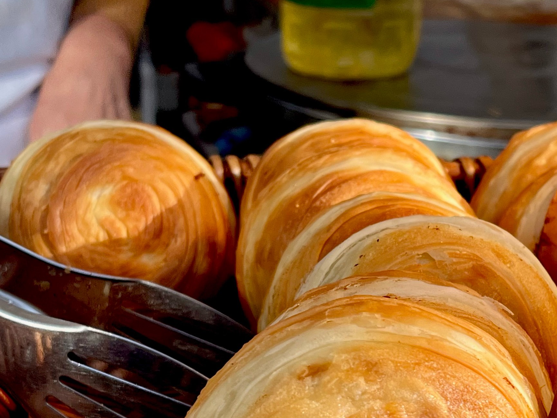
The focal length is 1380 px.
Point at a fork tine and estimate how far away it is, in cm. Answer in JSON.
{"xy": [139, 362], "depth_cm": 45.3}
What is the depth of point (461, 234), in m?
0.43
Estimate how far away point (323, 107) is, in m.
0.66
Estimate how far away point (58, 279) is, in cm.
48.6
